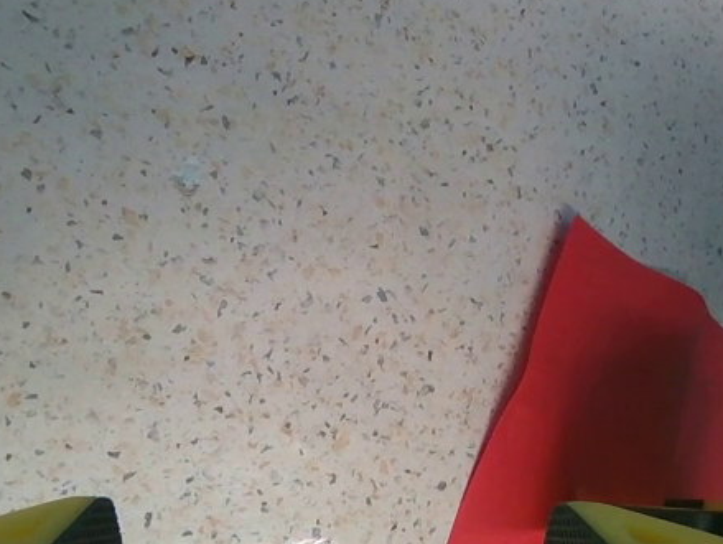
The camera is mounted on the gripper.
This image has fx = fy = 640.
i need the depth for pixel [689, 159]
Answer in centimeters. I'd estimate 29.1 cm.
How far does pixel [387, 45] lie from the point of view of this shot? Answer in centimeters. Depth: 20.5 cm.
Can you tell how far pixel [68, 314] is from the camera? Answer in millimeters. 158 mm or so.
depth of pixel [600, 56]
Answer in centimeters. Its depth is about 25.7 cm.
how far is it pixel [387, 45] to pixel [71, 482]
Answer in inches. 6.2 in or so.
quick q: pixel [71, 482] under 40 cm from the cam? Yep
